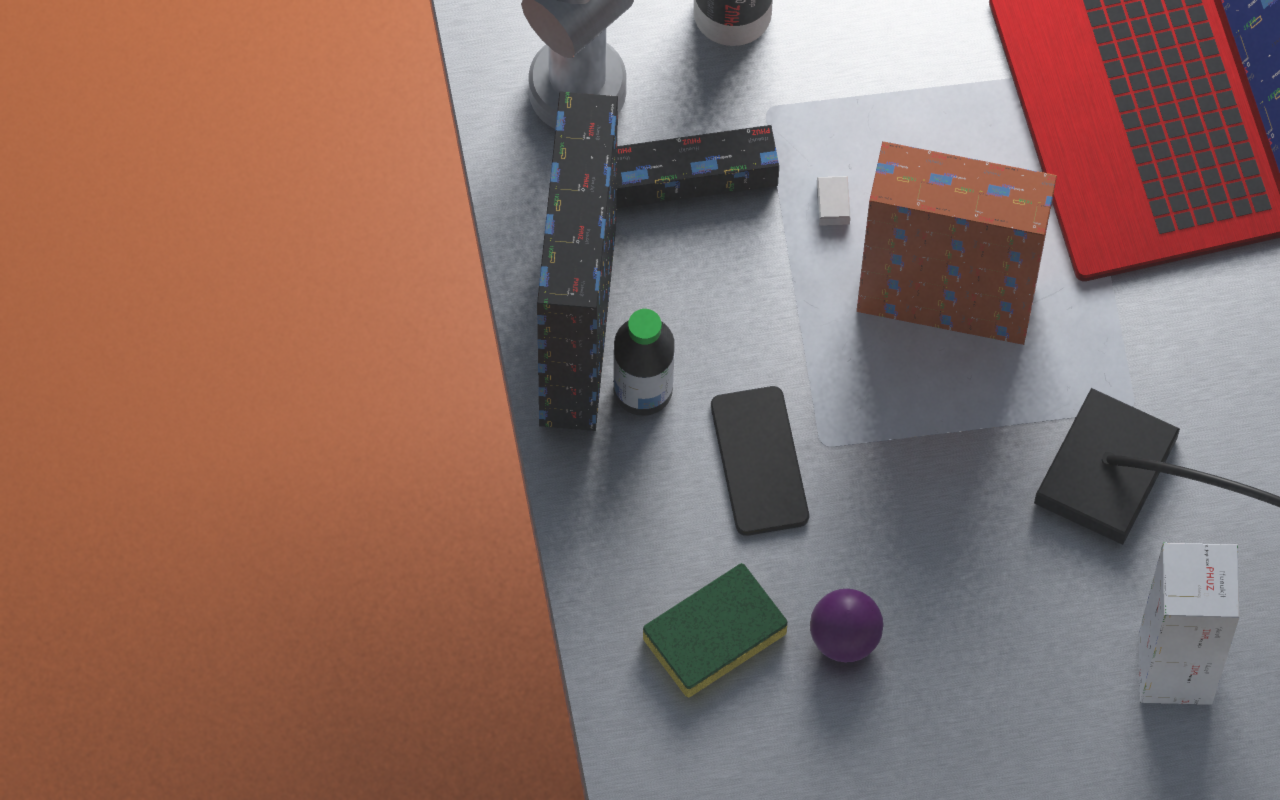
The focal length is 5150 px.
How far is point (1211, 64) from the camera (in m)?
4.927
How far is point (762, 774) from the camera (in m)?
4.640
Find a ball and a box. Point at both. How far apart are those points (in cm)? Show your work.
Ball: at (846, 625), depth ≈ 463.1 cm
Box: at (954, 242), depth ≈ 465.5 cm
Difference in the image plane ≈ 35.9 cm
Depth difference = 465.5 - 463.1 = 2.4 cm
Straight-line distance = √(difference in the image plane² + depth difference²) = √(35.9² + 2.4²) = 36.0 cm
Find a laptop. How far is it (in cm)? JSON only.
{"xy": [1151, 123], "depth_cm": 490.0}
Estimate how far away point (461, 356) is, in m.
5.517
